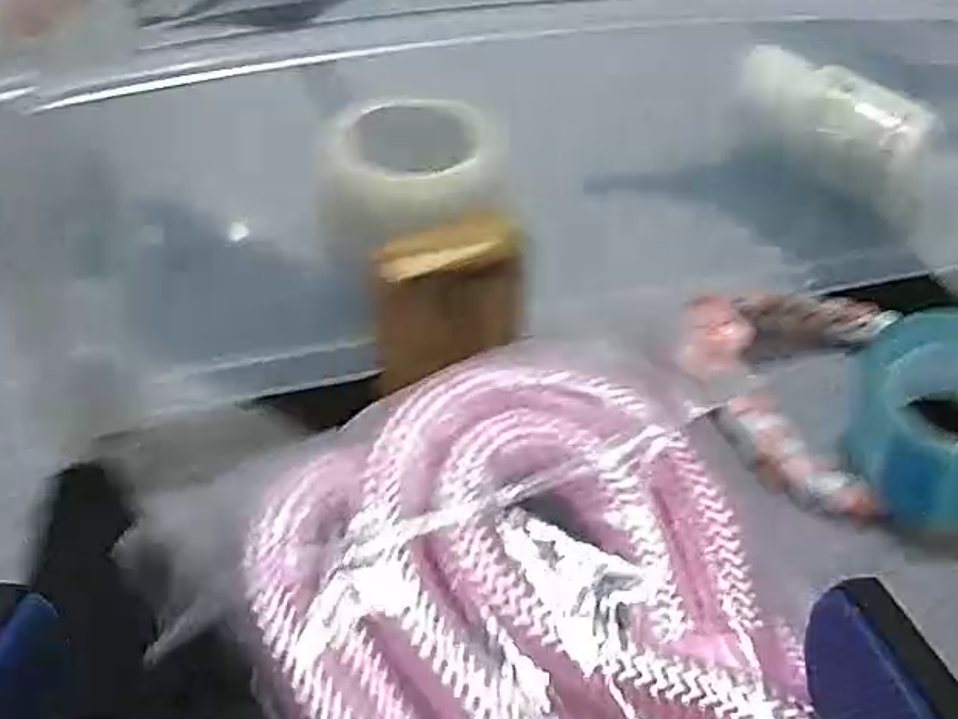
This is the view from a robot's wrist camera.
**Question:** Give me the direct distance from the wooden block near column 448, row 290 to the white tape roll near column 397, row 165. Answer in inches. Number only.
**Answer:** 0.8

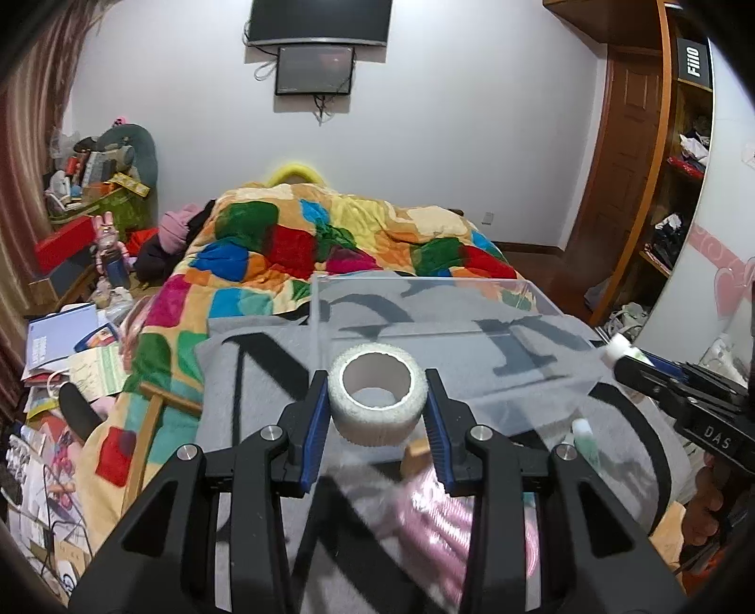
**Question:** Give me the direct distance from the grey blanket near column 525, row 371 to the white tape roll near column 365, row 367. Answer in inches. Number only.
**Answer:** 9.8

